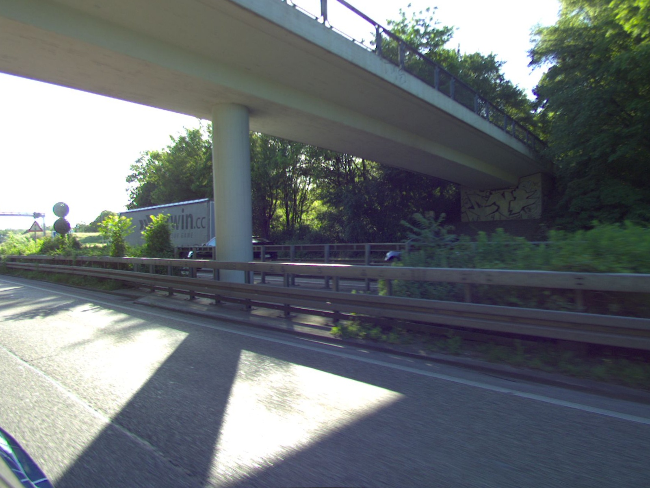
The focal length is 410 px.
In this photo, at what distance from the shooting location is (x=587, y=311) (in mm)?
4304

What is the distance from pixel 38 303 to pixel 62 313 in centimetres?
250

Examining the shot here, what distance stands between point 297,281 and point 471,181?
15847 millimetres

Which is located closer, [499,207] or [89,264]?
[89,264]

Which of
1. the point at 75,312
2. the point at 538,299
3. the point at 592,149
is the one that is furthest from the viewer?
the point at 592,149

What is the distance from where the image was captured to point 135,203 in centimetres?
5579

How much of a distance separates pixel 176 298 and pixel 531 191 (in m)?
23.2

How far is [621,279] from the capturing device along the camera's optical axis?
13.9 feet

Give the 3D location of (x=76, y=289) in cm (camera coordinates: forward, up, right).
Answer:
(1573, -171, -955)

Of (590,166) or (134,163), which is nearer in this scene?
(590,166)

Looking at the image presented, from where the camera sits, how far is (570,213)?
21.5 m

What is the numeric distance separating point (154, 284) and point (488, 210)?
23.1 m

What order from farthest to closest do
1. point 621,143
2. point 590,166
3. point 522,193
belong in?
point 522,193
point 590,166
point 621,143

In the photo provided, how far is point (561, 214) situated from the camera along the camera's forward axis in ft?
77.3

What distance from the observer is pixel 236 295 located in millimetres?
8565

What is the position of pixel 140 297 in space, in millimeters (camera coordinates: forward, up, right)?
(12035, -1547, -5454)

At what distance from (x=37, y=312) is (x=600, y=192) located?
23.4m

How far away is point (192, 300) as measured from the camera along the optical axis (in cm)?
1069

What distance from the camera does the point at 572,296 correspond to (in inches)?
183

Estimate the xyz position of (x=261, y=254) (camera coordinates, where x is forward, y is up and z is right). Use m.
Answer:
(12.58, -0.32, -1.96)

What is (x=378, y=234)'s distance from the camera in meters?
27.5

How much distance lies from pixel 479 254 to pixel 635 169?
24.5m

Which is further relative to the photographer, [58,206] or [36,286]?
[58,206]
